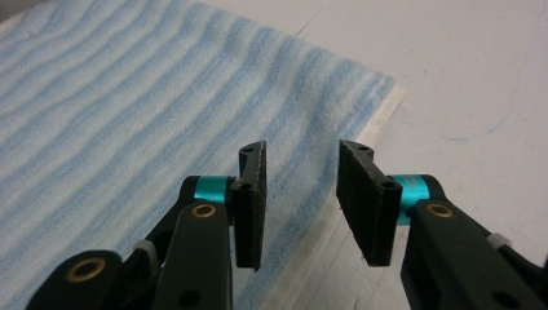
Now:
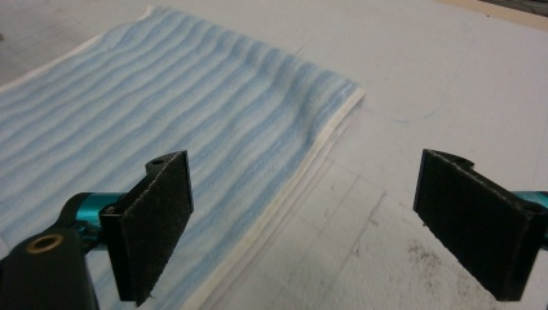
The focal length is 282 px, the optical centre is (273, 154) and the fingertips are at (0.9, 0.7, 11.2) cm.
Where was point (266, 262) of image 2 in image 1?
out of view
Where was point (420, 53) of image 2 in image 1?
[471, 30]
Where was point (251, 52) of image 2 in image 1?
[232, 33]
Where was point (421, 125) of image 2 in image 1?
[486, 145]
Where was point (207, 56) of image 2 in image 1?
[170, 41]
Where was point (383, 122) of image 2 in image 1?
[430, 139]
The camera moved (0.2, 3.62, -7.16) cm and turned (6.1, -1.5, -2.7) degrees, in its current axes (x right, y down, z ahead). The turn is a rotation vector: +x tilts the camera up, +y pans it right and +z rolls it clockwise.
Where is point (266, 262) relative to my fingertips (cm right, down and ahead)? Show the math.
Same point in image 1: out of view, so can't triangulate
Depth by eye: about 15.9 cm
Right of the camera = (x - centre x) * depth / focal length = (266 - 273) * 15.9 / 282 = -0.4 cm
Down from the camera = (y - centre y) * depth / focal length = (262 - 154) * 15.9 / 282 = 6.1 cm
From the fingertips = (right, down, depth) - fingertips = (-0.4, 6.1, 15.9) - (0.9, 0.7, 11.2) = (-1.3, 5.4, 4.7) cm
Would closing now pinch that exact spot? no
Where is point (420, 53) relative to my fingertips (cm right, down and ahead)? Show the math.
Same point in image 1: (471, 30)
Lens distortion: small
Without the rotation = (471, 30) rotated by (-6.1, 1.5, 2.7) degrees = (479, 72)
Parallax in x = 479 - 420 = 59 px
Pixels from centre = 479 - 273 = 206 px
Depth = (focal length * move right - pixels from centre * move ahead) / parallax = (282 * 0.2 - 206 * (-7.16)) / 59 = (56.4 - (-1474.96)) / 59 = 1531.36 / 59 = 26.0 cm
Right of the camera: about 13.7 cm
Down from the camera: about -9.4 cm
From the fingertips = (right, down, depth) - fingertips = (13.7, -9.4, 26.0) - (0.9, 0.7, 11.2) = (12.8, -10.1, 14.8) cm
Would closing now pinch that exact spot? no
